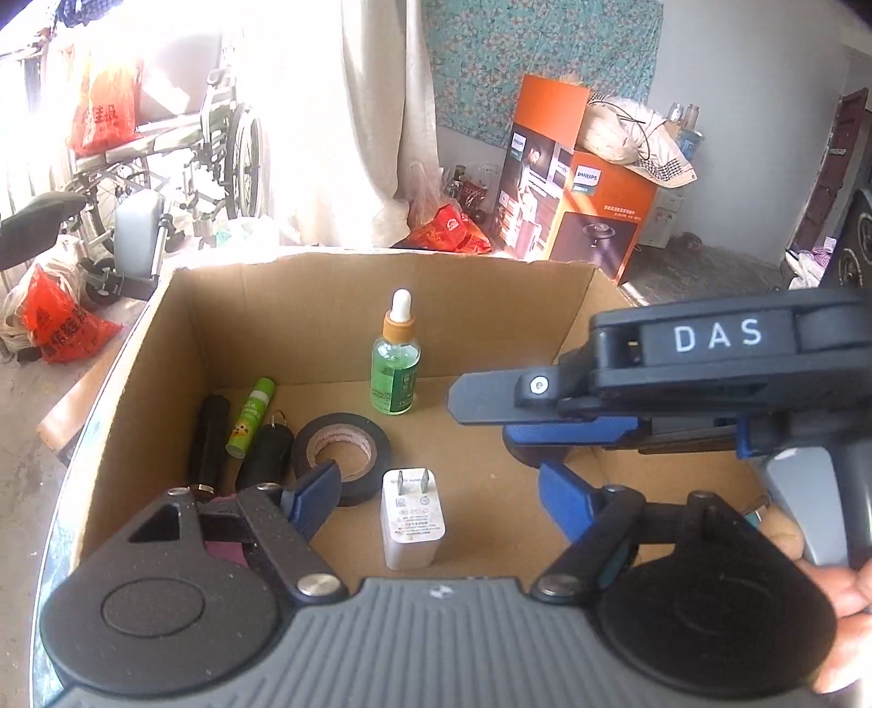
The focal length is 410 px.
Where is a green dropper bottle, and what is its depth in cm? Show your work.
Position in the image: (395, 350)
Edge pixels: (373, 350), (419, 353)
Apparent span = √((419 − 373)² + (353 − 350)²) = 46 px
Real span ≈ 3.5 cm
Distance from the camera = focal length × real span ÷ apparent span = 410 × 3.5 ÷ 46 = 31.2 cm
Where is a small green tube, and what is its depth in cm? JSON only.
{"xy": [252, 412], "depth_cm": 28.7}
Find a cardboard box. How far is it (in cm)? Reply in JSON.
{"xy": [564, 205], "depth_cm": 127.6}
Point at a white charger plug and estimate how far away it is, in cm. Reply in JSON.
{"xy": [413, 522], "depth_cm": 21.0}
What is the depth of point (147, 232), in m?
0.758
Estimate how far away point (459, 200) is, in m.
1.898
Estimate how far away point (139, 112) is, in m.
1.018
